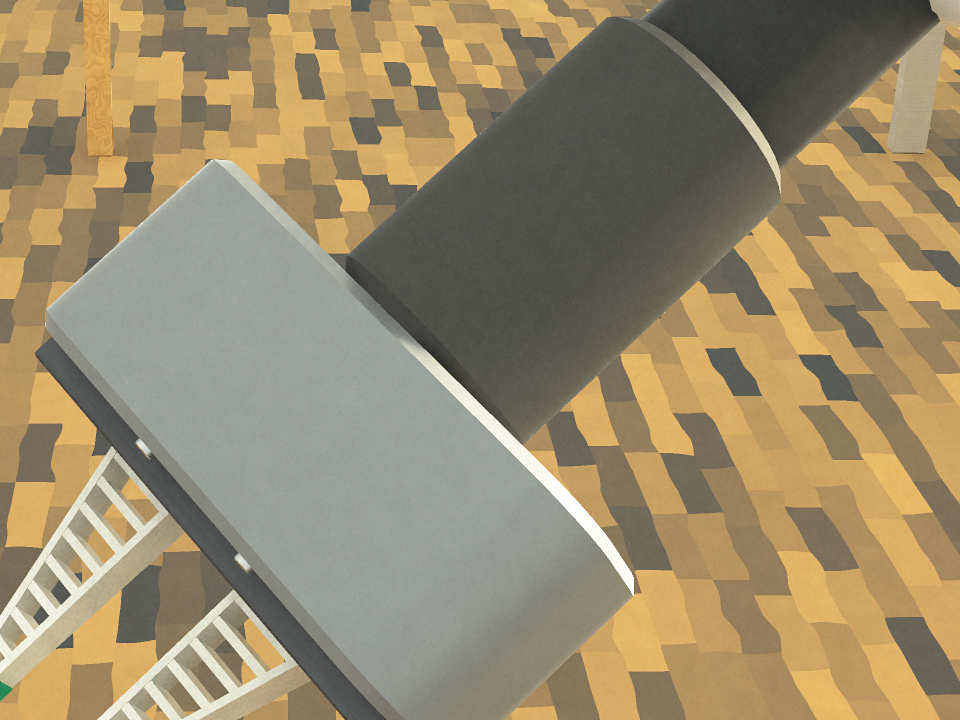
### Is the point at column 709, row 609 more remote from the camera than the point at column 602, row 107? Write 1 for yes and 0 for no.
1

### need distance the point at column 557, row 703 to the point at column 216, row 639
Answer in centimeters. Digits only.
186.0

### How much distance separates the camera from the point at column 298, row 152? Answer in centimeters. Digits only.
377.3

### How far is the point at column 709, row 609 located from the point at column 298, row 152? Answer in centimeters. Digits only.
167.0

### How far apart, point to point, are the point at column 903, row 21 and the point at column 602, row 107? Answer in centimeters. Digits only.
6.6

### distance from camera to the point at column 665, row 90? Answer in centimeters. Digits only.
37.2

